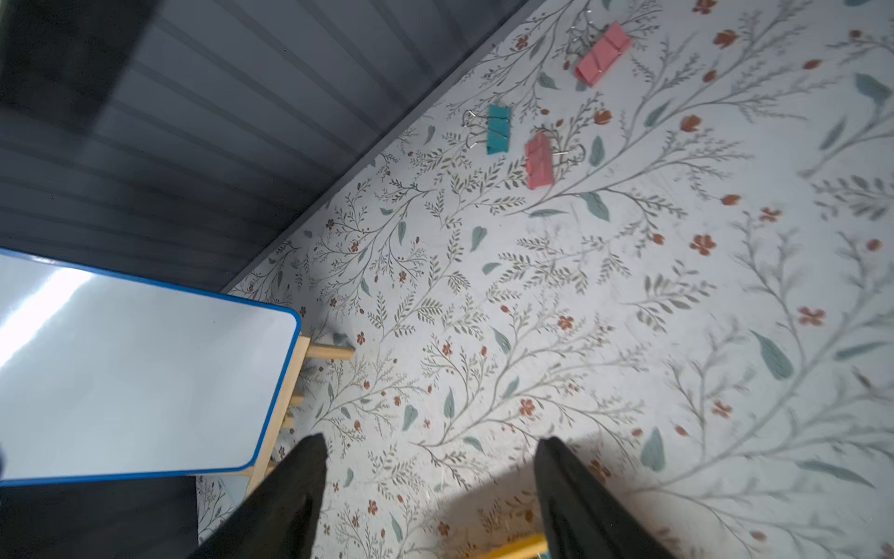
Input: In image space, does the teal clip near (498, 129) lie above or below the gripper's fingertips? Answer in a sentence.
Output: The teal clip near (498, 129) appears above the gripper's fingertips in the 2D image.
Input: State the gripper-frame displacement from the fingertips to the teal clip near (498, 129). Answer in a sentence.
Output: Shift 0.074 m right, 0.065 m up and 0.341 m forward.
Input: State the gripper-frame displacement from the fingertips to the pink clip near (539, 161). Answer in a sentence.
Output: Shift 0.113 m right, 0.037 m up and 0.296 m forward.
